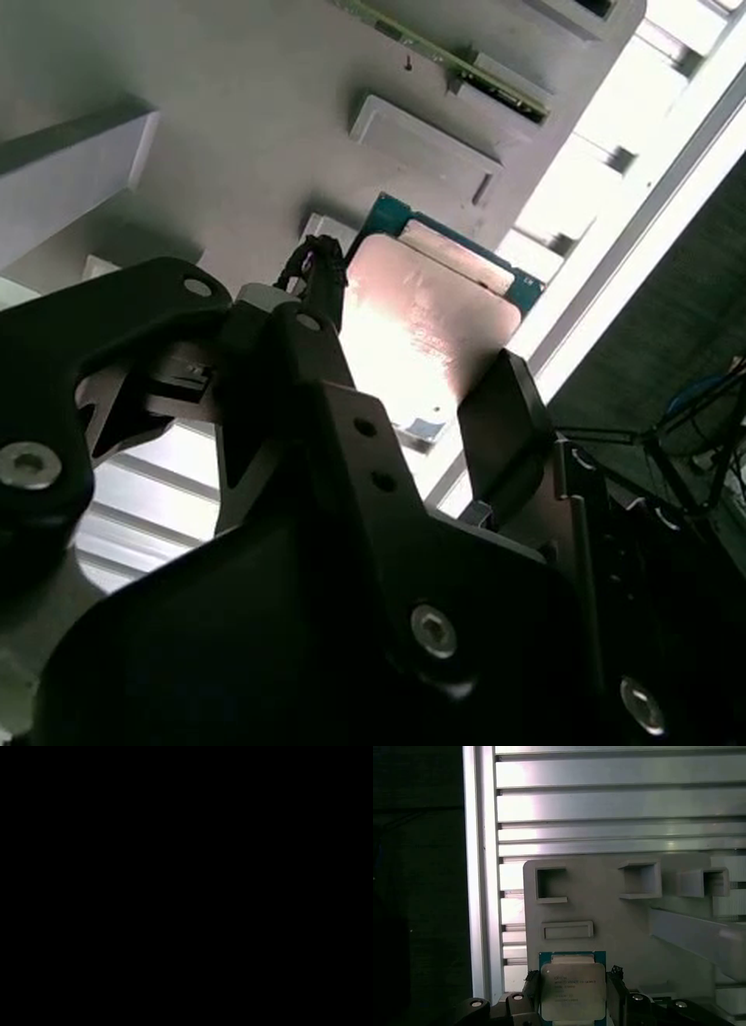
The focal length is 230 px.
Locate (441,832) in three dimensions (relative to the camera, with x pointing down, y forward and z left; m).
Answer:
(-0.271, 1.101, 0.566)

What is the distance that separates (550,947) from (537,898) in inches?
2.72

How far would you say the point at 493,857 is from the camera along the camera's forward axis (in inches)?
10.63

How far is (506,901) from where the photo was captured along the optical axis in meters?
0.27

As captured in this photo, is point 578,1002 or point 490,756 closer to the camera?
point 578,1002

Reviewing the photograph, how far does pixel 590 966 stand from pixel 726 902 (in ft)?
0.72

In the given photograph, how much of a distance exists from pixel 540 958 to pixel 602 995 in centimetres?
4.8

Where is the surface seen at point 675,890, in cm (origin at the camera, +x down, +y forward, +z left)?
(0.1, 26.6, -13.5)

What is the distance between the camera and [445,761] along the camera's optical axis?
1.09 metres

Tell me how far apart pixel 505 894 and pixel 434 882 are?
991 millimetres

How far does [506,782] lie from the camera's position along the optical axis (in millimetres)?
269

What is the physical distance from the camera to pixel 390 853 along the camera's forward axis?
1.11 m

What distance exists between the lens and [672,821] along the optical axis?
0.27 meters

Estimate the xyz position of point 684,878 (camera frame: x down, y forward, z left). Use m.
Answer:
(-0.012, 0.251, -0.138)

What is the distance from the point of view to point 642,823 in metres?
0.27

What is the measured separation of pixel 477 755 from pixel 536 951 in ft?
0.79

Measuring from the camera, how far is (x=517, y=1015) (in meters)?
0.10

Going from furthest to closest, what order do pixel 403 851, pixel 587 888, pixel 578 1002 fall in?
1. pixel 403 851
2. pixel 587 888
3. pixel 578 1002

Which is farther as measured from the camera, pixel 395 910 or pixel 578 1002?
pixel 395 910

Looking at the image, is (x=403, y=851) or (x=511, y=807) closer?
(x=511, y=807)

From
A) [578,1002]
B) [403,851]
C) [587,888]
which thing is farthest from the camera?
[403,851]

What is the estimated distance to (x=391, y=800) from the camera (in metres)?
1.10

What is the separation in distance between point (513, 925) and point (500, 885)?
0.164 ft
